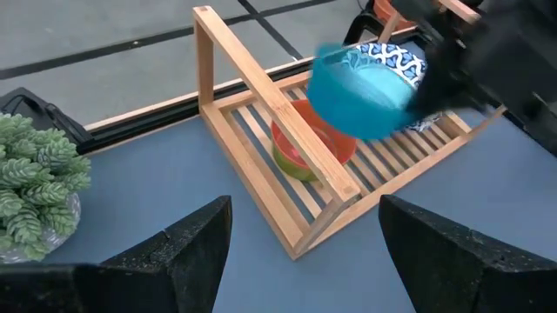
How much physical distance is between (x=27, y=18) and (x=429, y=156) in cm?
246.0

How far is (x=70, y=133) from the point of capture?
333 millimetres

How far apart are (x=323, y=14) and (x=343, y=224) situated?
9.082 ft

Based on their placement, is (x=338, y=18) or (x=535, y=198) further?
(x=338, y=18)

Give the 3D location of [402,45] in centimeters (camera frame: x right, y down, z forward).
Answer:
(29.6, -27.7, 68.3)

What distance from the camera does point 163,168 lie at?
1.213 feet

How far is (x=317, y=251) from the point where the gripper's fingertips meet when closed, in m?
0.27

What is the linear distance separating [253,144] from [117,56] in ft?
5.90

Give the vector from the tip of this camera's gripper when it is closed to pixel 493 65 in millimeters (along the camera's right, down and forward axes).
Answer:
(141, -86, 90)

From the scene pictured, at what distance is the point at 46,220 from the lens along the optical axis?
25.1cm

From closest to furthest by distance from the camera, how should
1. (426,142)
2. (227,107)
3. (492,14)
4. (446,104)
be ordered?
(492,14), (446,104), (227,107), (426,142)

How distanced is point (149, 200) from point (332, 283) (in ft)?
0.81

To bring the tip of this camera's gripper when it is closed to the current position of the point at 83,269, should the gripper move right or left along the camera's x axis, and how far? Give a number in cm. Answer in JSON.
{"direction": "left", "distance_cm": 3.6}

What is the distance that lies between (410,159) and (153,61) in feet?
5.98

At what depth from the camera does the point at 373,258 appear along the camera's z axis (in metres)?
0.37

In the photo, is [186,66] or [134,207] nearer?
[134,207]

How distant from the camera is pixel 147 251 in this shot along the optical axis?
0.06 metres

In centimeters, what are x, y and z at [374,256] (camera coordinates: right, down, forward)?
(12.3, 12.8, 37.1)

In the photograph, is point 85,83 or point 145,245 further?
point 85,83

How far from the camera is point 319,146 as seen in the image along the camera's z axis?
0.23 m

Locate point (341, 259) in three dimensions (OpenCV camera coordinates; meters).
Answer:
(0.077, 0.128, 0.360)

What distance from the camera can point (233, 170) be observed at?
15.52 inches

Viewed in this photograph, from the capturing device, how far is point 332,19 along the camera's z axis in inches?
105.48

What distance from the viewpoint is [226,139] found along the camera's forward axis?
0.39 meters

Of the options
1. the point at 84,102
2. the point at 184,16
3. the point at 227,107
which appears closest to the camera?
the point at 227,107

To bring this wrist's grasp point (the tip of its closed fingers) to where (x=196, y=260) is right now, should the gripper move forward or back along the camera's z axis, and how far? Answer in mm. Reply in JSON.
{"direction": "back", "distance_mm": 39}

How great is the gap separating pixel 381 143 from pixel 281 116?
30.0 centimetres
